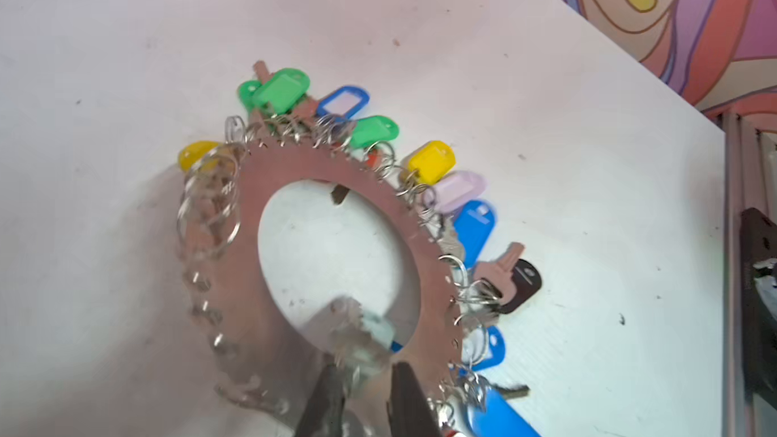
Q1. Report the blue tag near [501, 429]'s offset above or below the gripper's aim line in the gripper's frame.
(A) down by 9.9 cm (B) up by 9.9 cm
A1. A

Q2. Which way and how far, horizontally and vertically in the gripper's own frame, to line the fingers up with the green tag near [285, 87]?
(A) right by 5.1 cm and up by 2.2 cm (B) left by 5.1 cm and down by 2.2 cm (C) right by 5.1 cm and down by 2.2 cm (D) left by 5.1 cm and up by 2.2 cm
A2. D

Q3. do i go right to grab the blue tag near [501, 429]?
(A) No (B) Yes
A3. B

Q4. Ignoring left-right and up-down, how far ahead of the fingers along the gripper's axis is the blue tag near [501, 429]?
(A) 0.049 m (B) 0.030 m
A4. A

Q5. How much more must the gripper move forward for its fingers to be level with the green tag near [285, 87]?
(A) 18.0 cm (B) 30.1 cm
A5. A

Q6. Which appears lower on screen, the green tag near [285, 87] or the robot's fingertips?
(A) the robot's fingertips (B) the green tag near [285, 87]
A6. A

